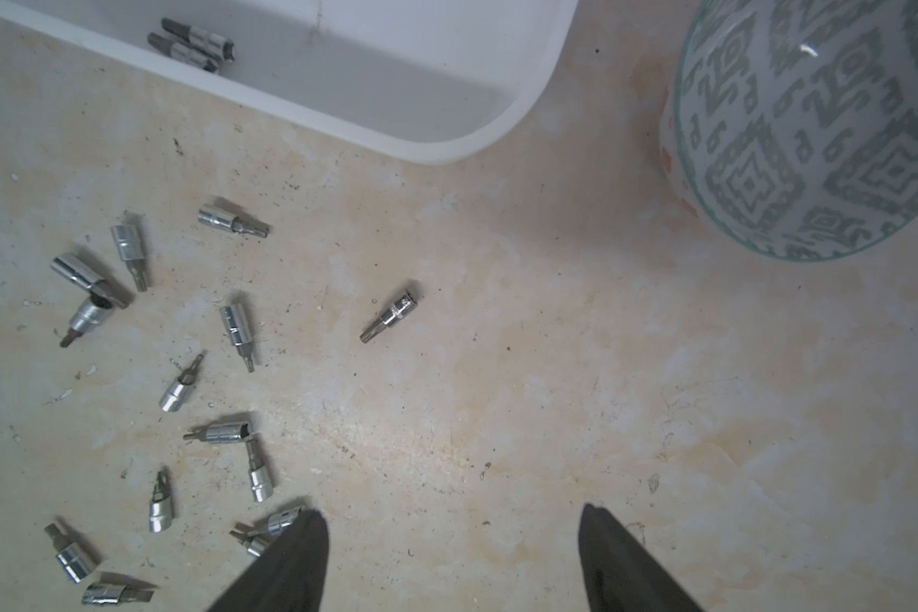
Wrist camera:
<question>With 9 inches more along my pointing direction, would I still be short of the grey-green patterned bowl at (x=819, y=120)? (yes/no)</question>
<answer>No.</answer>
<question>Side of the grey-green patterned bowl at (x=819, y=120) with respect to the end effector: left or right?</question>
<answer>My answer: right.</answer>
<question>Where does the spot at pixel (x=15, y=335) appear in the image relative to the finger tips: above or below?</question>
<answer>The spot at pixel (x=15, y=335) appears above the finger tips in the image.</answer>
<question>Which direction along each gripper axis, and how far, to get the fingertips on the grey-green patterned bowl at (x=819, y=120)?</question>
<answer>The gripper should go 6.9 inches to the right, 3.3 inches up and 5.3 inches forward.</answer>
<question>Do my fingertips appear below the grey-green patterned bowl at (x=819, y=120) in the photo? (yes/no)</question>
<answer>Yes.</answer>
